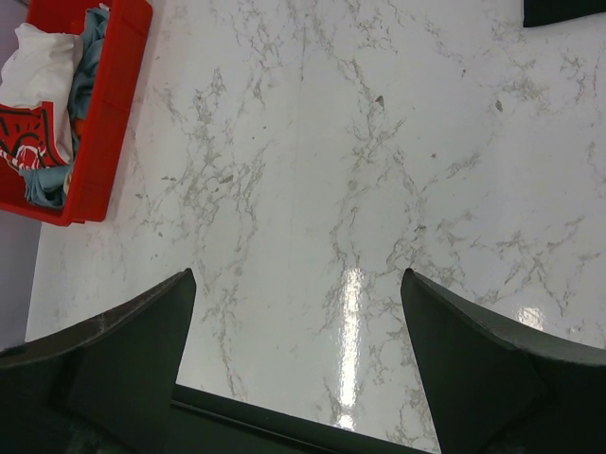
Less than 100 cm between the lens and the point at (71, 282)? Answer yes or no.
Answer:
yes
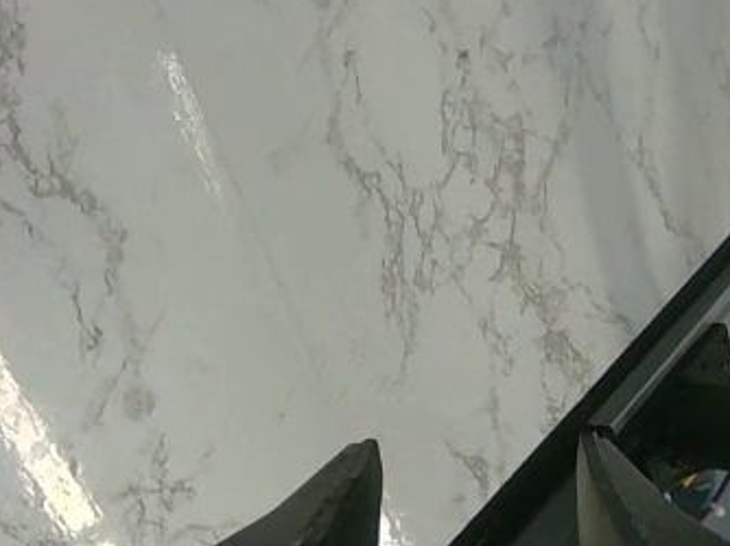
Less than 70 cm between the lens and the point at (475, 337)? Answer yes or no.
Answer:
yes
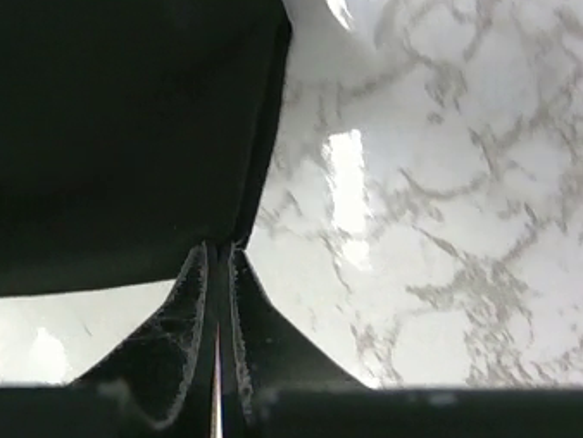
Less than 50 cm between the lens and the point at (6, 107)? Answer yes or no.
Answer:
yes
